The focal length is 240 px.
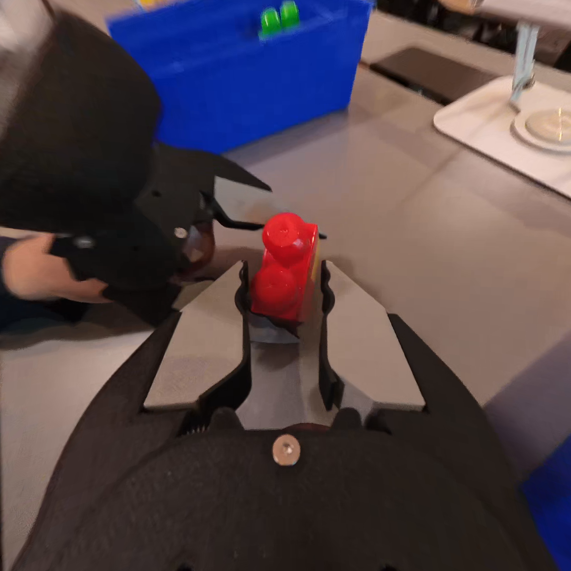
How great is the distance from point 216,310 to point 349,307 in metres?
0.053

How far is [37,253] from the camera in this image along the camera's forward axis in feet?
0.480

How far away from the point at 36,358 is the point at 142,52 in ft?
1.420

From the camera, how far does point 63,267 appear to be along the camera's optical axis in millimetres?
144

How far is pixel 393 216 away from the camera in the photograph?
25.1cm

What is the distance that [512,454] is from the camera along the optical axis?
0.153 metres

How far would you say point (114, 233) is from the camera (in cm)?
11.8

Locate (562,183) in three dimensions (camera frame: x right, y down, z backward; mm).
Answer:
(283, -105, -245)

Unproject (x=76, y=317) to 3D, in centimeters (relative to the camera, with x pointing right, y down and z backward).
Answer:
(-19.7, 3.0, -22.6)

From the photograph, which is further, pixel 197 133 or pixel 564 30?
pixel 197 133

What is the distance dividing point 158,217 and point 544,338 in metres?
0.281

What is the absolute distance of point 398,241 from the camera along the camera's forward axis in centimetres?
23.5

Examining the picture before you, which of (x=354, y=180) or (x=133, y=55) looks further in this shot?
(x=133, y=55)

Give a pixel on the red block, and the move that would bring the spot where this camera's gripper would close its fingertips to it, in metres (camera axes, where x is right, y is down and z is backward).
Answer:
(282, 271), offset (-0.001, 0.007, 0.022)

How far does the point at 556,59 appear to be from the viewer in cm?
168.3

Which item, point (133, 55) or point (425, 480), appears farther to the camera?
point (133, 55)

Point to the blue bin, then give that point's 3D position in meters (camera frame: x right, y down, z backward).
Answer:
(247,77), at (-0.042, -0.228, -0.262)

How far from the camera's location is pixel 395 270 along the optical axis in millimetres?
221

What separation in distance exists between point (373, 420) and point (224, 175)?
0.482ft

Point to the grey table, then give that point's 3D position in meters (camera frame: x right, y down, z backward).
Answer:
(401,247), at (0.113, -0.037, -0.232)
